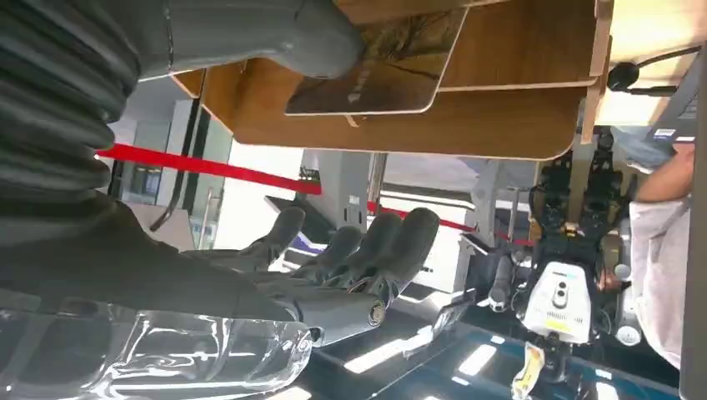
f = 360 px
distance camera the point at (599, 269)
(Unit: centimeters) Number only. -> 173.4
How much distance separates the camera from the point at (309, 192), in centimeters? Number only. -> 143.4
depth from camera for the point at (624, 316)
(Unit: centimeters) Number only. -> 165.6
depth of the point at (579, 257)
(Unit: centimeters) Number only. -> 173.0
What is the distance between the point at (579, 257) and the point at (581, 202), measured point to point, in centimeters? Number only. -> 29.3
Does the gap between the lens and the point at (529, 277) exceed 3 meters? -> No.
